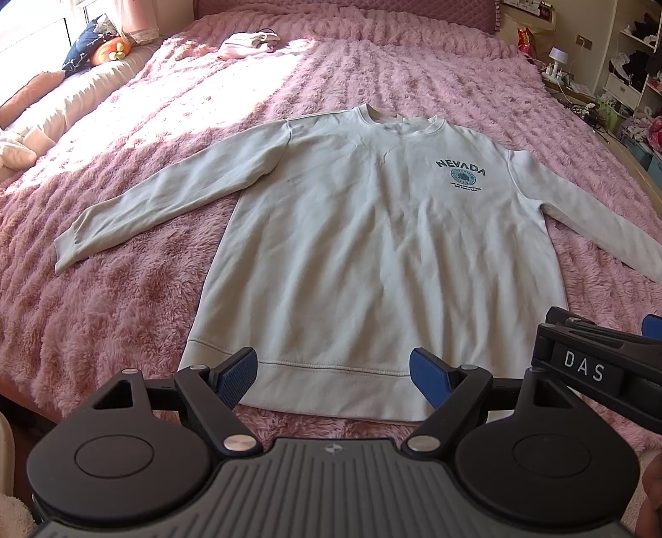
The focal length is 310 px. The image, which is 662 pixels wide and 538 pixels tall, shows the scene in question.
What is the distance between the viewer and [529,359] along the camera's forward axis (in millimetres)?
302

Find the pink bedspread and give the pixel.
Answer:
(171,123)

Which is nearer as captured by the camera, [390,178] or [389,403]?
[389,403]

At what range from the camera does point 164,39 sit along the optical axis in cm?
122.3

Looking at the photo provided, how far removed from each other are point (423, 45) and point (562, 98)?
0.776 metres

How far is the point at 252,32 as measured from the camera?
132.9cm

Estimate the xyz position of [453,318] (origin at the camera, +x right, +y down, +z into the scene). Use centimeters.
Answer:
(14.1, 5.7, 33.9)

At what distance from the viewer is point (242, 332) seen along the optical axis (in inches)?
12.84

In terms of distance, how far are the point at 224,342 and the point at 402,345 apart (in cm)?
19.0

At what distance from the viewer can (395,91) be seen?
77.9cm

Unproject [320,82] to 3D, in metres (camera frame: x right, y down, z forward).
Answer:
(-0.030, -0.556, 0.816)

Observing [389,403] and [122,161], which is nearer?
[389,403]

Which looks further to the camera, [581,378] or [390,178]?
[390,178]

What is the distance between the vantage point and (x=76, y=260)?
0.391 meters

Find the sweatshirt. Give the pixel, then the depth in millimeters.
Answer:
[372,249], 400 millimeters

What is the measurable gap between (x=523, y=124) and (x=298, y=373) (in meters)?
0.872

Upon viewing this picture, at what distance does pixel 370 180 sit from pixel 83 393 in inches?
20.40

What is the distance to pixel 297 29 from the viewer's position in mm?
1324

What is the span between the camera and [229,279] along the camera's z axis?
36.6 centimetres
